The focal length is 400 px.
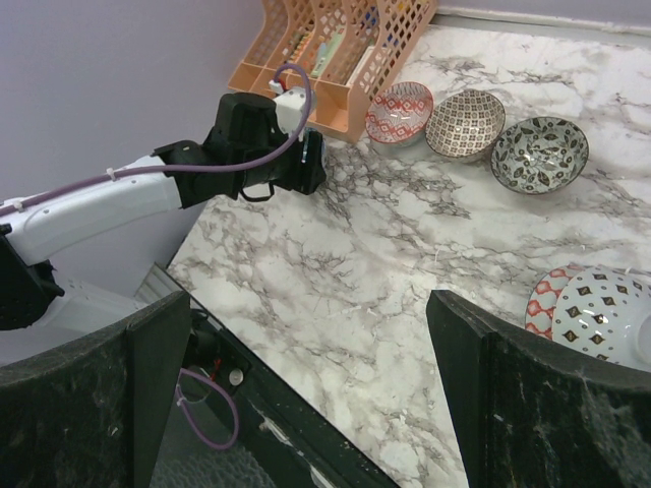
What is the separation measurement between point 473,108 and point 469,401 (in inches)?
23.45

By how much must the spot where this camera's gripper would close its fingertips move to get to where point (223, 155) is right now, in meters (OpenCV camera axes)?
(-0.125, -0.133, 0.356)

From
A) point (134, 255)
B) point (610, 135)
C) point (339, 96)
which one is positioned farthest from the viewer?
point (134, 255)

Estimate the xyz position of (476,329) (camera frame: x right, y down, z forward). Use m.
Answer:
(0.038, 0.021, 0.102)

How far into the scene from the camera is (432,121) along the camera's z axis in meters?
0.628

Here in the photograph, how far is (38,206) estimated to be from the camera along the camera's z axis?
422 millimetres

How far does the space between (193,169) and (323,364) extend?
362mm

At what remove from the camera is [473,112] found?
0.614 m

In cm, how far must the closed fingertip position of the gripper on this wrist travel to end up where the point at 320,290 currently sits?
54.6

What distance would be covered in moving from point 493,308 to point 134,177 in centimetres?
48.7

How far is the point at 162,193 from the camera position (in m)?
0.473

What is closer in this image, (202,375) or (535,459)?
(535,459)

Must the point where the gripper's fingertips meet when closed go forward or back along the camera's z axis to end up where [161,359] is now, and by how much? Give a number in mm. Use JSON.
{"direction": "back", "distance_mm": 29}

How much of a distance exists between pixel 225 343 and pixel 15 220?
419 millimetres

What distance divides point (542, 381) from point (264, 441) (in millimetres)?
662

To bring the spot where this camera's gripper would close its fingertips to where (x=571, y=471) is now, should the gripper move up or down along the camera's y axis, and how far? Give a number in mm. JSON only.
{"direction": "down", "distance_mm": 20}

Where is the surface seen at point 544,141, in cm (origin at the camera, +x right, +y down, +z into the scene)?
(30.9, -14.8, 56.5)

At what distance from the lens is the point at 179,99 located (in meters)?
0.813

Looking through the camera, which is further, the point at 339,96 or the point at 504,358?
the point at 339,96

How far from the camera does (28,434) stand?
68 mm

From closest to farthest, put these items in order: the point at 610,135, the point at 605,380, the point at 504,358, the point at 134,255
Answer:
the point at 605,380 → the point at 504,358 → the point at 610,135 → the point at 134,255

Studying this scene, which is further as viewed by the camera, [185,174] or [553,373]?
[185,174]

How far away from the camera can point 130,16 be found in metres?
0.690

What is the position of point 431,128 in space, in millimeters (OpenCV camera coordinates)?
(164, -184, 625)

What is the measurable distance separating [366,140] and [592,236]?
1.319 feet

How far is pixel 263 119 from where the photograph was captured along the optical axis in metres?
0.511

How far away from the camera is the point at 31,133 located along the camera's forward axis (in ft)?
2.156
